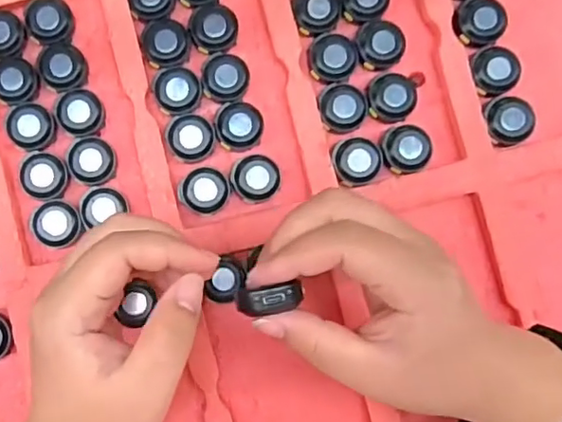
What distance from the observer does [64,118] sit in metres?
0.328

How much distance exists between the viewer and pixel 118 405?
21.3cm

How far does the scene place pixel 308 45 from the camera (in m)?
0.363

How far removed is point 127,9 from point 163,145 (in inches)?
3.45

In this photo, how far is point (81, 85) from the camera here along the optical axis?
338 mm

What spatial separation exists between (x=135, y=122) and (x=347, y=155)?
130 millimetres

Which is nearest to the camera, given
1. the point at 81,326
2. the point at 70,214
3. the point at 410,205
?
the point at 81,326

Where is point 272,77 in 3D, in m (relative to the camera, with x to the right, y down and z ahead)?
(-0.007, -0.084, 0.363)

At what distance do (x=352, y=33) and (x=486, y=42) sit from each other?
0.083 metres

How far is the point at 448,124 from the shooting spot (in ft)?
1.240

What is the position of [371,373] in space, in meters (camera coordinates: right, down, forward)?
(0.036, 0.067, 0.239)

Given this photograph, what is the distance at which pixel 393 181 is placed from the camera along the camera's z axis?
360mm

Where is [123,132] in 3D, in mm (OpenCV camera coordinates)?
(-99, -49, 341)

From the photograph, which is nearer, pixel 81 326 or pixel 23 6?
pixel 81 326

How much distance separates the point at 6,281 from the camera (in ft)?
1.043

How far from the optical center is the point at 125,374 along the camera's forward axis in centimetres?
21.3

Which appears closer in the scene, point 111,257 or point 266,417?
point 111,257

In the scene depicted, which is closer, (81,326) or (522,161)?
(81,326)

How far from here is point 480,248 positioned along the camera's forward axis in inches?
14.74

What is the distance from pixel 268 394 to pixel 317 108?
179mm

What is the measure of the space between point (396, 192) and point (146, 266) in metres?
0.186

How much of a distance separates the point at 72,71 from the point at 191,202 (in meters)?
0.109

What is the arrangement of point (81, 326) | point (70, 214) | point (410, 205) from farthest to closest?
point (410, 205)
point (70, 214)
point (81, 326)
